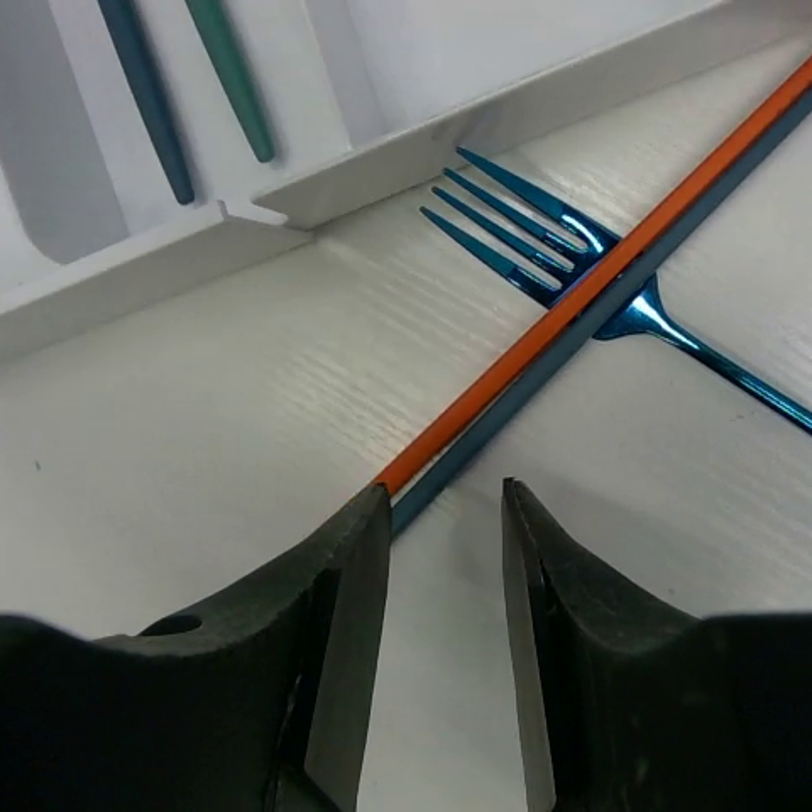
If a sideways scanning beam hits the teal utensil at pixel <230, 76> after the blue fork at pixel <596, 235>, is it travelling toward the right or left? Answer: Left
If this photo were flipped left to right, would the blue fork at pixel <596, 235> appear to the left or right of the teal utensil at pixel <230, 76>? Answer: Left
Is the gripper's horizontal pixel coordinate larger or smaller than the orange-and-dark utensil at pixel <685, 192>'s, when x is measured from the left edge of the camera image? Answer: Smaller
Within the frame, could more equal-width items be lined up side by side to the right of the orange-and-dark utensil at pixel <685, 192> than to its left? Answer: No
